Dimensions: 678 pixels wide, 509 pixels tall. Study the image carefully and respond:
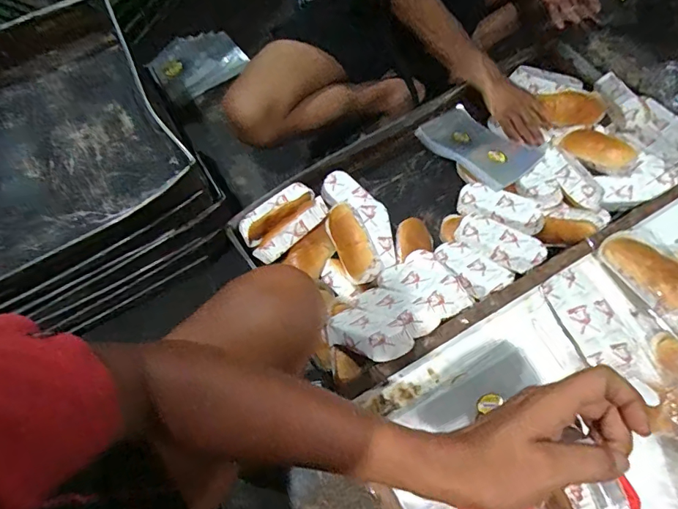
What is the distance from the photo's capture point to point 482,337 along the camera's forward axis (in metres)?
0.622

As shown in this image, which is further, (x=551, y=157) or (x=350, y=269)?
(x=551, y=157)

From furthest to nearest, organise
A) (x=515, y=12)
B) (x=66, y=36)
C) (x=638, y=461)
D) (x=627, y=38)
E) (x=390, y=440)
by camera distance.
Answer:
(x=627, y=38), (x=515, y=12), (x=66, y=36), (x=638, y=461), (x=390, y=440)

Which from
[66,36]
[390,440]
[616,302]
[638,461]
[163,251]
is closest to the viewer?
[390,440]

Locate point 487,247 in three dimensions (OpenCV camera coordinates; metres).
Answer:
(0.242, -0.011, 0.738)

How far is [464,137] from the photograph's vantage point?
3.025 feet

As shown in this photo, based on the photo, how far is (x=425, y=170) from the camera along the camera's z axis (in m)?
0.899

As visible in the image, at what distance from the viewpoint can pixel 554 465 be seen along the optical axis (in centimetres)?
27.3

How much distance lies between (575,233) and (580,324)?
219mm

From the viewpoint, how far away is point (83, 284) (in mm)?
736

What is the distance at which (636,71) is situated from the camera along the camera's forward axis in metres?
1.339

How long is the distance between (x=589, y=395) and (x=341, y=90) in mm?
780

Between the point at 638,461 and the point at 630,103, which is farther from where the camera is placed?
the point at 630,103

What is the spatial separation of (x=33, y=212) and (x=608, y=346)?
86.9cm

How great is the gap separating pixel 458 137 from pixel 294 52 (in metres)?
0.367

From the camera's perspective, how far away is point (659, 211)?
0.725 metres

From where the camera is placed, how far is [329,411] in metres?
0.338

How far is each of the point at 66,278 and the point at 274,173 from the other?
1.775ft

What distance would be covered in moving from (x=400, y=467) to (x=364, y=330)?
30.6 cm

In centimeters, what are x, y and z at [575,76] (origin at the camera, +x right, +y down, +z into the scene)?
(51.6, -38.8, 99.5)

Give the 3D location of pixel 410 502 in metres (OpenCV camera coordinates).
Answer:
(0.082, 0.285, 0.521)

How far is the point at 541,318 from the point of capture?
0.638 m

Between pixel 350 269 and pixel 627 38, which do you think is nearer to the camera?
pixel 350 269
